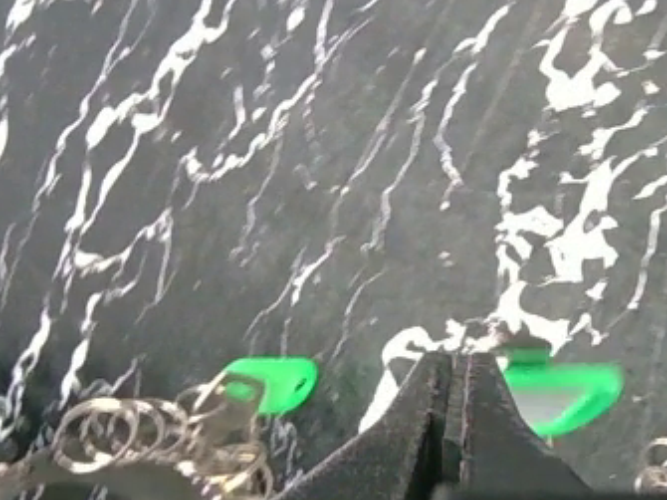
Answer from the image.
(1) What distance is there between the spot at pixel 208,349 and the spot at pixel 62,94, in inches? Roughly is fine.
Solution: ~7 inches.
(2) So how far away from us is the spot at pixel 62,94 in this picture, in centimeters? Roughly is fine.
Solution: ~47 centimeters.
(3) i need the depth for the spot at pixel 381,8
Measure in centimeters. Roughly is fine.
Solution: ~34 centimeters.
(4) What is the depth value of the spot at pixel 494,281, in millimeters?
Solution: ~292 millimeters.
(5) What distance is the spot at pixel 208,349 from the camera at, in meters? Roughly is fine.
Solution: ~0.38 meters.
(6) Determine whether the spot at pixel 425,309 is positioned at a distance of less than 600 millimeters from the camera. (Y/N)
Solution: Y.
